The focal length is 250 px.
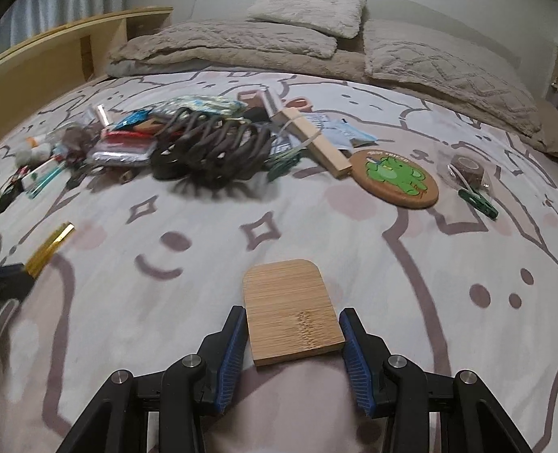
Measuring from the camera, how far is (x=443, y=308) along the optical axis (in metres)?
0.119

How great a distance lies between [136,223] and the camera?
0.547 feet

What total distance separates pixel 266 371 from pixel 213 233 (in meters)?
0.094

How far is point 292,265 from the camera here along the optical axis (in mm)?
131

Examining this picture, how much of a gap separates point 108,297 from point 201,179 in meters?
0.126

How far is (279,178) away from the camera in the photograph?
211 mm

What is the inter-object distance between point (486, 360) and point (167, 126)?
0.276m

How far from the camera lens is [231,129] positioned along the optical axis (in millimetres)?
193

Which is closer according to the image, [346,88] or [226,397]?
[226,397]

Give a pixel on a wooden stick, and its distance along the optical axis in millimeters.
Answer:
(315, 142), 226 millimeters

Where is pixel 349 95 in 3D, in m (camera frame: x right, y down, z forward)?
(0.140, -0.274, 0.450)

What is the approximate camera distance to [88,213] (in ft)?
0.578

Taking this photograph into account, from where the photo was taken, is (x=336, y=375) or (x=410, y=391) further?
(x=336, y=375)

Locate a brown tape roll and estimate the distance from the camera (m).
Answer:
[470, 169], 0.226 m

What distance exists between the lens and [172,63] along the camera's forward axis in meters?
0.634

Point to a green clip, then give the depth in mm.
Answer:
(478, 203), 203 mm

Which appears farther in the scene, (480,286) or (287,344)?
(480,286)

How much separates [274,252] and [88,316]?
0.403 feet

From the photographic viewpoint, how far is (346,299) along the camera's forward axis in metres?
0.126

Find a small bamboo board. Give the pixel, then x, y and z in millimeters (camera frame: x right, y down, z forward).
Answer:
(291, 310), at (6, 38, 110)

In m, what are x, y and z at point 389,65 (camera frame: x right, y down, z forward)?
(0.298, -0.464, 0.545)
